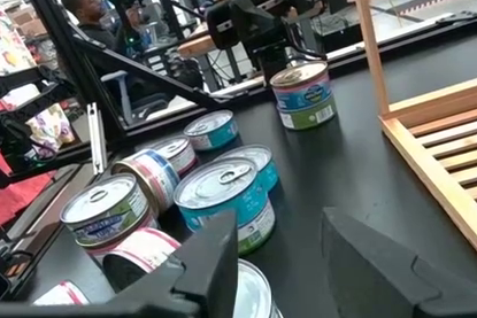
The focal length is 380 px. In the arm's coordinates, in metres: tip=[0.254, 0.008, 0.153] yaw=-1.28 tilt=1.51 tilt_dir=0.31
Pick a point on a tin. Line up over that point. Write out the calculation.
Tin: pixel (255, 311)
Spot straight below the gripper: below the picture
Offset right in the picture ≈ -0.032 m
Offset up in the picture ≈ 0.054 m
Picture right, in the arm's axes = (cos(yaw), sin(yaw)) = (cos(-1.28), sin(-1.28)) = (0.287, -0.958)
Picture up, in the arm's axes = (-sin(yaw), cos(yaw)) = (0.958, 0.287)
Move = offset right · picture right + offset up · picture up = -0.032 · (0.287, -0.958) + 0.054 · (0.958, 0.287) = (0.043, 0.046) m
New position = tip + move = (0.254, 0.008) + (0.043, 0.046) = (0.297, 0.054) m
Length of the move = √(0.043² + 0.046²) = 0.063 m
Already lined up (within 0.02 m)? 0.063 ≥ 0.02, so no
